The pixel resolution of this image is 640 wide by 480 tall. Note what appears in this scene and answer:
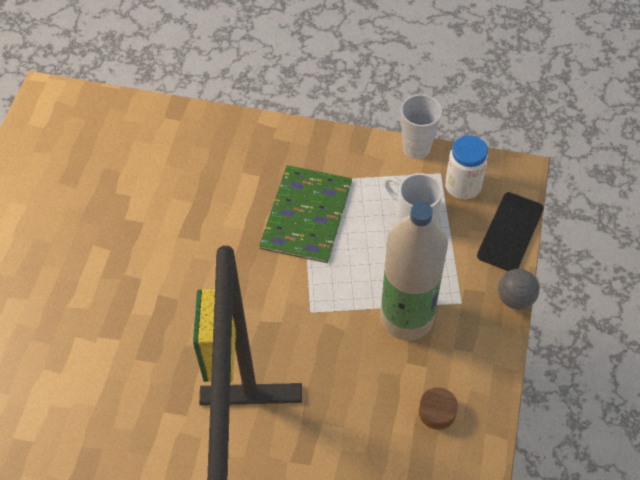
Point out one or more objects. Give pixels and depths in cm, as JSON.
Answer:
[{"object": "jar", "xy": [466, 167], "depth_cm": 163.2}, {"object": "cup", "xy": [416, 134], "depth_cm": 168.7}]

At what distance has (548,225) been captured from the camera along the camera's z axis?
2.760 m

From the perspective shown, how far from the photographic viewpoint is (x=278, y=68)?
309.0 centimetres

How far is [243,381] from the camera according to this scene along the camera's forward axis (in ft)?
4.754

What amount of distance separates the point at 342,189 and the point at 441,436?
18.85 inches

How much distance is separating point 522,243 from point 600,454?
0.979 m

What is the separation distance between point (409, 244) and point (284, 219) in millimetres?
380

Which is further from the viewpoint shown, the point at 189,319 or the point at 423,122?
the point at 423,122

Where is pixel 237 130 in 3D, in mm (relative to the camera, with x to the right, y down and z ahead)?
(-154, -204, 1800)

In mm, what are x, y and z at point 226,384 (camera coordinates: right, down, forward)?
(-102, 158, 1054)

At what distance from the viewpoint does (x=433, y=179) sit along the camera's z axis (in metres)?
1.639

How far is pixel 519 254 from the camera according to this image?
1640mm

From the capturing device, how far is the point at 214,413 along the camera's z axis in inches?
40.71

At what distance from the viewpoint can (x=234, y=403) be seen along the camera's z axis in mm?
1504

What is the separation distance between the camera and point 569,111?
9.783 feet

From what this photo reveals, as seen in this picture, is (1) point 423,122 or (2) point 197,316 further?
(1) point 423,122

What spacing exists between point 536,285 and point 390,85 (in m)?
1.600

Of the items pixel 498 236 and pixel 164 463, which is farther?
pixel 498 236
